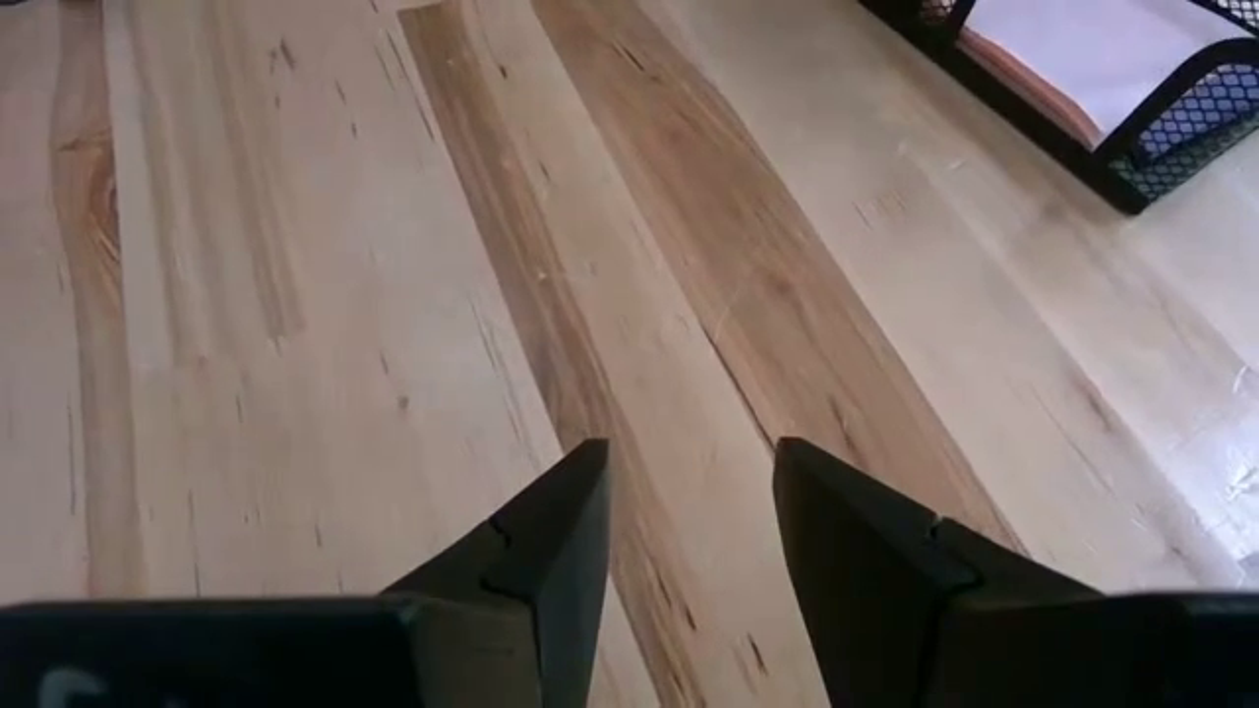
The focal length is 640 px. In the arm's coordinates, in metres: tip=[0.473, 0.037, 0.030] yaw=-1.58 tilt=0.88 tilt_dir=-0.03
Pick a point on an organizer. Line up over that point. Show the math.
Organizer: pixel (1195, 117)
Where the gripper would land: (688, 518)
Offset right in the image ≈ 0.165 m
Offset up in the image ≈ 0.128 m
Image right, in the arm's axes = (cos(yaw), sin(yaw)) = (cos(-1.58), sin(-1.58)) = (-0.009, -1.000)
Image up, in the arm's axes = (-sin(yaw), cos(yaw)) = (1.000, -0.009)
Move = offset right × image right + offset up × image up = 0.165 × (-0.009, -1.000) + 0.128 × (1.000, -0.009) = (0.127, -0.166) m
Target = tip + move = (0.473, 0.037) + (0.127, -0.166) = (0.600, -0.129) m
Distance to move = √(0.127² + (-0.166)²) = 0.209 m
Lined up to begin with (within 0.02 m)? 0.209 ≥ 0.02, so no
